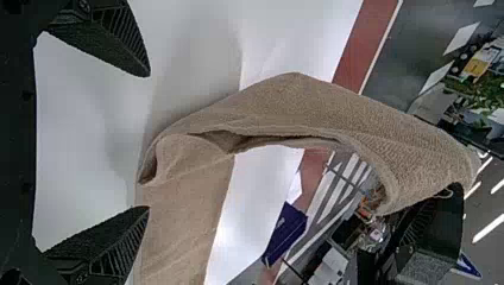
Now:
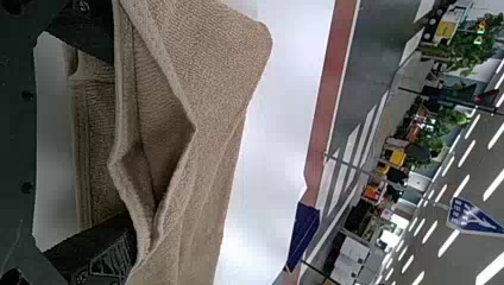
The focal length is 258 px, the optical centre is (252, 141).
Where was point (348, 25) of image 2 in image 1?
[374, 49]
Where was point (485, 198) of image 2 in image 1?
[475, 241]
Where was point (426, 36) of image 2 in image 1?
[453, 69]
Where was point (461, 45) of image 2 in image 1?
[488, 86]
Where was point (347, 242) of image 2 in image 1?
[331, 253]
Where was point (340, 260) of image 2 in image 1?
[321, 269]
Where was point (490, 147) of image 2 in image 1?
[492, 192]
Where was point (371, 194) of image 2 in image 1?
[364, 212]
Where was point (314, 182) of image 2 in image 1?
[310, 189]
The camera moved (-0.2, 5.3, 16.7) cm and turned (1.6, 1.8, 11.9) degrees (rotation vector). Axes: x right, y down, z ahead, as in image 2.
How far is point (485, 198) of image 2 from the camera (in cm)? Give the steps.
Same point in image 1: (475, 241)
Lens distortion: small
Corrected for the turn = (475, 241) rotated by (-1.6, -1.8, -11.9) degrees = (479, 200)
Shift in x = 479 − 485 = -6 px, too small to triangulate
Estimated depth ≈ 568.7 cm
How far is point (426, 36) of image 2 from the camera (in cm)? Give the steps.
Same point in image 1: (453, 69)
Lens distortion: small
Corrected for the turn = (453, 69) rotated by (-1.6, -1.8, -11.9) degrees = (421, 40)
Shift in x = 421 − 426 = -5 px, too small to triangulate
Estimated depth ≈ 689.1 cm
